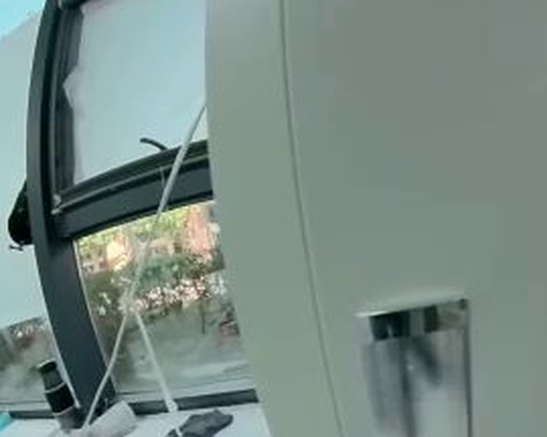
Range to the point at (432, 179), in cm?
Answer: It's roughly 10.5 centimeters from the lens.
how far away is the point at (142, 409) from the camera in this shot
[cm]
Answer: The point at (142, 409) sits about 95.6 centimeters away.
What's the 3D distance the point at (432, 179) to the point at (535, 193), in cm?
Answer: It's about 4.3 centimeters.
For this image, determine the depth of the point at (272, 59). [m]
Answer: 0.135 meters from the camera.
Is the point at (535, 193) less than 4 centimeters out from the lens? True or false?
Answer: false
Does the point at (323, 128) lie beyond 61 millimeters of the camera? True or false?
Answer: true
